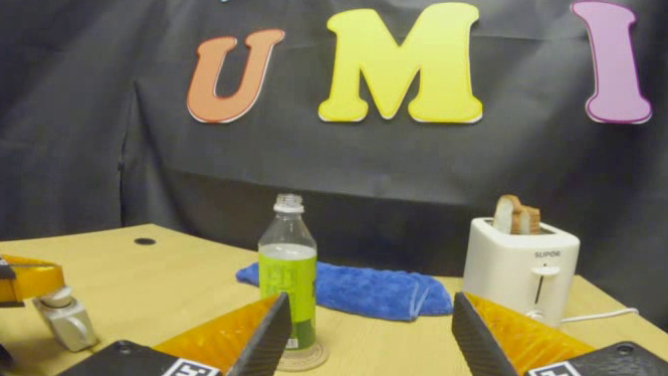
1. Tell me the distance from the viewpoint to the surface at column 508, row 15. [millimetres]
457 millimetres.
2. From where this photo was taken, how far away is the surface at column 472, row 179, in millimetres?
501 millimetres.
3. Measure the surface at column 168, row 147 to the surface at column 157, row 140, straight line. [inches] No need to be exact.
3 inches.
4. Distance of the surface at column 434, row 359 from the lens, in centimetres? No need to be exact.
30 centimetres.
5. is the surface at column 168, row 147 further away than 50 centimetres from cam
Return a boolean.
True
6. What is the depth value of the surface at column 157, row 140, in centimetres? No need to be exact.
86 centimetres.
